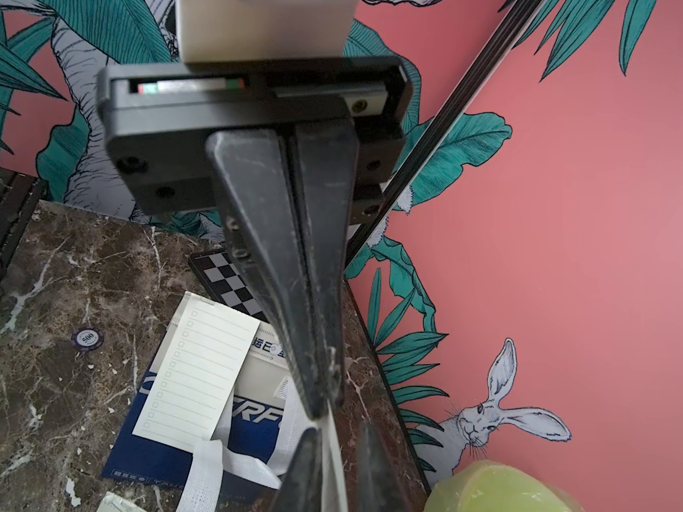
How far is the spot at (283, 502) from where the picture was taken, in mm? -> Approximately 68 millimetres.
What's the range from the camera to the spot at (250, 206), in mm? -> Approximately 94 millimetres.
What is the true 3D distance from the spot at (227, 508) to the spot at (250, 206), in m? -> Approximately 0.506 metres.
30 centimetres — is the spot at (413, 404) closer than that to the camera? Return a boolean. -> False
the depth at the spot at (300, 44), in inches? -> Approximately 4.3 inches.
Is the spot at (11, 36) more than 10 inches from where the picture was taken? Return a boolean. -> True
